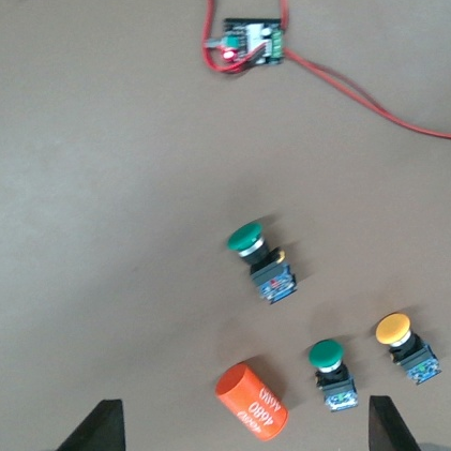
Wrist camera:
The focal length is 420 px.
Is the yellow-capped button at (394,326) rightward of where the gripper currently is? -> yes
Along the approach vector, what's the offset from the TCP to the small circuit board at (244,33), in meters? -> Looks like 0.204 meters.
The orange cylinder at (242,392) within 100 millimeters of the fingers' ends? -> no
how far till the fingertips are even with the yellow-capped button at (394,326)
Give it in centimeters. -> Approx. 27.1 centimeters.
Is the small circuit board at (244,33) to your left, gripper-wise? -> yes
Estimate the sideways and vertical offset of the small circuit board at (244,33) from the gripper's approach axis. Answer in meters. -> Go 0.016 meters left and 0.227 meters up.
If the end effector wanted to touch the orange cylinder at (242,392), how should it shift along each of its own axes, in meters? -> The gripper should go 0.026 meters left, 0.117 meters down and 0.275 meters forward.
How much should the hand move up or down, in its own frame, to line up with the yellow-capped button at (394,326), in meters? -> Move the gripper 0.042 meters down.
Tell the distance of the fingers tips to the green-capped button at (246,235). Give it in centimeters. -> That's about 24.6 centimeters.
